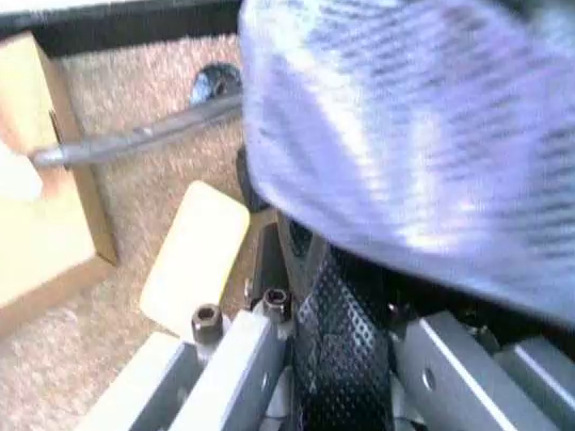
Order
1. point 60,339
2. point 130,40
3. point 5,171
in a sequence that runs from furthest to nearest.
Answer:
1. point 130,40
2. point 60,339
3. point 5,171

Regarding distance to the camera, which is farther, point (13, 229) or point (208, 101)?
point (208, 101)

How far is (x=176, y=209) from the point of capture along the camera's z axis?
0.368 m

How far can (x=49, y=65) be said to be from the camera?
0.351 meters

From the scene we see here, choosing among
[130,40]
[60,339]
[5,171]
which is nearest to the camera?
[5,171]

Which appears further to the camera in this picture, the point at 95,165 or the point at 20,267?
the point at 95,165

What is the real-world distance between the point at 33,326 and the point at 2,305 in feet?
0.171

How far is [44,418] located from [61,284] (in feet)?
0.309

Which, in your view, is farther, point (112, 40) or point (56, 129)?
point (112, 40)

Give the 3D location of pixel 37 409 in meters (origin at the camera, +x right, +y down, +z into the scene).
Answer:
(-0.227, 0.132, 0.308)

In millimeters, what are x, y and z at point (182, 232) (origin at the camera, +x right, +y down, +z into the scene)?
(-103, 13, 342)

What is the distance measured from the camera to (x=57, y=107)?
1.095 ft

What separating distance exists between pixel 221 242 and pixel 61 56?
246mm

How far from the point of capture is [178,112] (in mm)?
378

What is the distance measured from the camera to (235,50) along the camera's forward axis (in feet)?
1.367

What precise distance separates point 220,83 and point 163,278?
0.599ft

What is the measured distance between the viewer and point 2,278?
281mm

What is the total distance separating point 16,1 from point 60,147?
12.6 centimetres

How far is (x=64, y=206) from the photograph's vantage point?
0.301 meters

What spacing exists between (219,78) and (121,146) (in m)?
0.127

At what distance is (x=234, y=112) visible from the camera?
400mm

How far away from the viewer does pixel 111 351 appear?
328mm

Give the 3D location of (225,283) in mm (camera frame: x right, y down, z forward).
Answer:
(-60, 50, 339)
